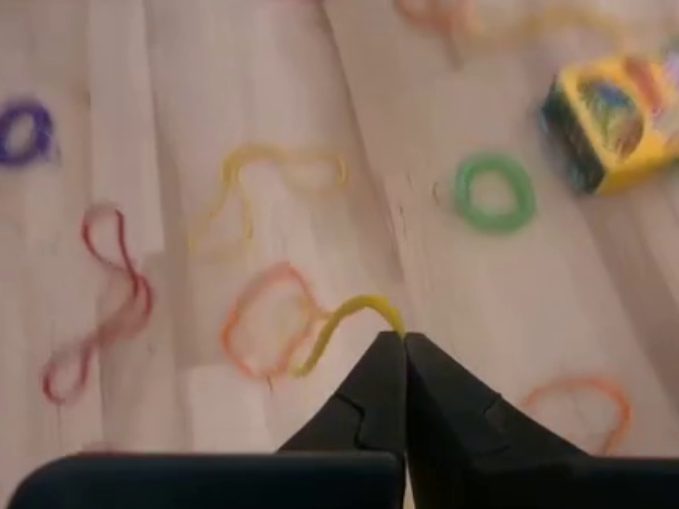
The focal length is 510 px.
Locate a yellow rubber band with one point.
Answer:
(371,304)

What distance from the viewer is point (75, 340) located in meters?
0.306

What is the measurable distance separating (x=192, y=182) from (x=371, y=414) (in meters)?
0.296

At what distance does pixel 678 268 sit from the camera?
269 mm

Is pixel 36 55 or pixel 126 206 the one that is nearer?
pixel 126 206

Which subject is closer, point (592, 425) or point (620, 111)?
point (592, 425)

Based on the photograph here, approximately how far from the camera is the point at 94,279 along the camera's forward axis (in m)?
0.320

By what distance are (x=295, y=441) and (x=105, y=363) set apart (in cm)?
27.3

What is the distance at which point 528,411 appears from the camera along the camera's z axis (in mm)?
253

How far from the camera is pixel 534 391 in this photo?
0.256 meters

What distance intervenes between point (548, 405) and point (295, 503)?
25.2 cm

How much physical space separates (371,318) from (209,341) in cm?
9.5

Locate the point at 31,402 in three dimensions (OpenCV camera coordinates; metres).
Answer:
(-0.178, 0.086, 0.294)

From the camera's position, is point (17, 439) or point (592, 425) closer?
point (592, 425)

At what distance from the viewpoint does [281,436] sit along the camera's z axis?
26.7 cm

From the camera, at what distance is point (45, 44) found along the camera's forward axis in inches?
15.98

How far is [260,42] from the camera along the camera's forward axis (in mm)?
375

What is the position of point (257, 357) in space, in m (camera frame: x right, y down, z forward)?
(-0.046, 0.058, 0.285)
